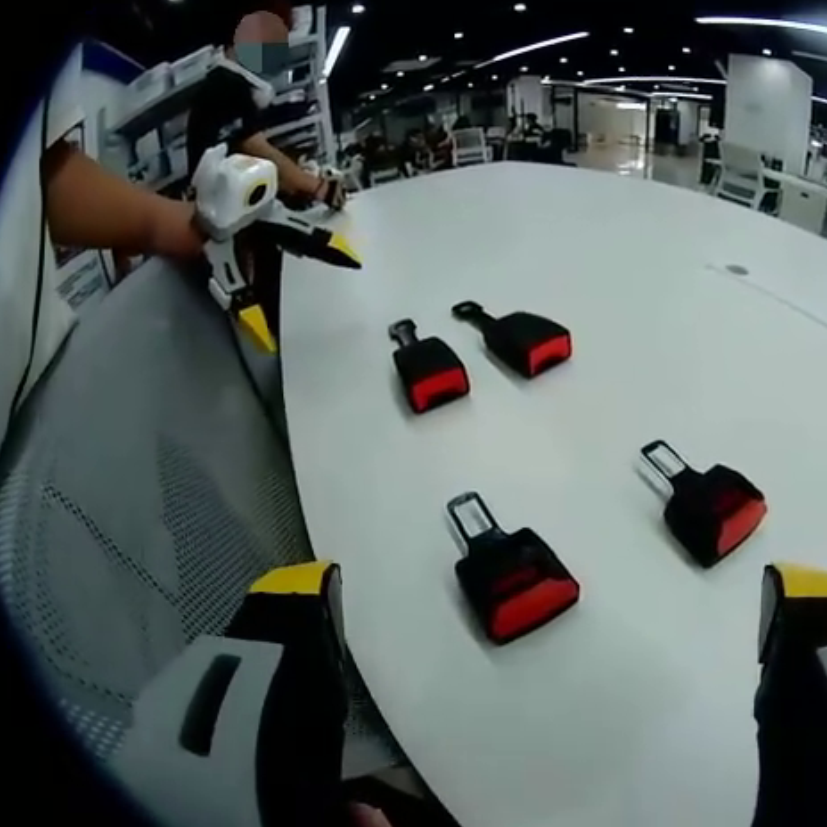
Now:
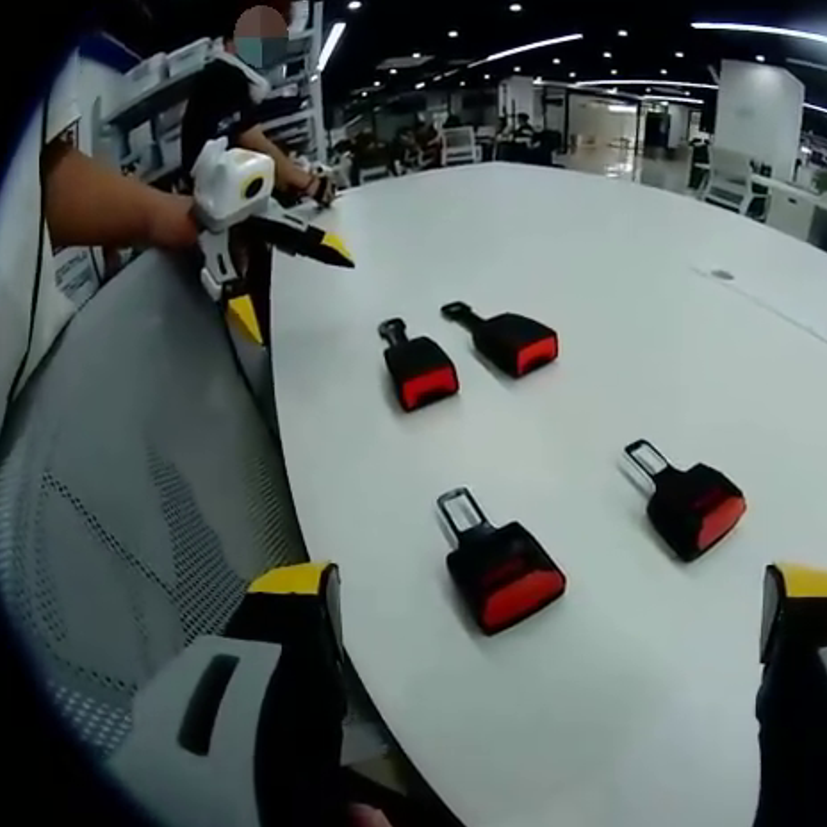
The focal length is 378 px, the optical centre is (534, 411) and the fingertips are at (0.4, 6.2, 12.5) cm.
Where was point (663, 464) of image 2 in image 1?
[681, 465]
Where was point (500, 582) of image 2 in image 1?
[511, 590]
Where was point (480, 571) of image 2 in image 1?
[490, 579]
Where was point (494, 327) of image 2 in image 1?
[506, 326]
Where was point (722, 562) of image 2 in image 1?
[741, 566]
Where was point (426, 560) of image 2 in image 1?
[435, 567]
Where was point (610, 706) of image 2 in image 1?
[624, 718]
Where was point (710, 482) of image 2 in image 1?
[729, 484]
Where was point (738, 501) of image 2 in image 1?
[759, 504]
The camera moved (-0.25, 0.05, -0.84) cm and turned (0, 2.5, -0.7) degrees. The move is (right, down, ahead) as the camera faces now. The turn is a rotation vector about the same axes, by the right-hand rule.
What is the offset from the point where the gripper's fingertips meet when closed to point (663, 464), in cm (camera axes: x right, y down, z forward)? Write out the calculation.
In image 1: (681, 465)
Lens distortion: small
Without the rotation = (681, 465) rotated by (0, -2.5, 0.7) degrees = (662, 466)
Shift in y = 466 - 464 = 2 px, too small to triangulate
Depth by eye: about 25.4 cm
Right of the camera: about 9.1 cm
Down from the camera: about 3.7 cm
From the fingertips = (right, down, depth) - fingertips = (9.1, 3.7, 25.4) - (0.4, 6.2, 12.5) = (8.7, -2.5, 12.9) cm
Between the fingers? no
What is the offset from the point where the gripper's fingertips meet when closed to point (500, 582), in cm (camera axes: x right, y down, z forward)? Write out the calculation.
In image 1: (511, 590)
Lens distortion: small
Without the rotation = (511, 590) rotated by (0, -2.5, 0.7) degrees = (492, 590)
Shift in x = 492 - 500 = -8 px, too small to triangulate
Depth by eye: about 17.2 cm
Right of the camera: about -1.7 cm
Down from the camera: about 8.4 cm
From the fingertips = (right, down, depth) - fingertips = (-1.7, 8.4, 17.2) - (0.4, 6.2, 12.5) = (-2.1, 2.2, 4.7) cm
Between the fingers? no
